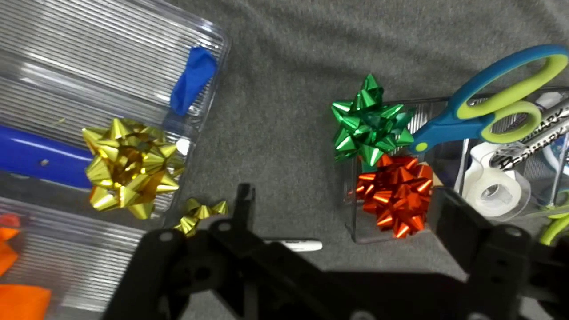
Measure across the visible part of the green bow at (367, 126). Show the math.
Actual size ≈ 5.5 cm
Opposite edges: (335, 152), (394, 105)
Size in the image = √((394 − 335)² + (152 − 105)²) = 75 px
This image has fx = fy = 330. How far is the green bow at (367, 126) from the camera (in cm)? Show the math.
Depth = focal length × actual size / size in the image = 330 × 5.5 / 75 = 24.2 cm
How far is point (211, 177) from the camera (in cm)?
30.6
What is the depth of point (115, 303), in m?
0.080
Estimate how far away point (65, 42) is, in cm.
24.5
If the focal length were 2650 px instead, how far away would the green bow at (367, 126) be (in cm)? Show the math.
Depth = focal length × actual size / size in the image = 2650 × 5.5 / 75 = 194.3 cm
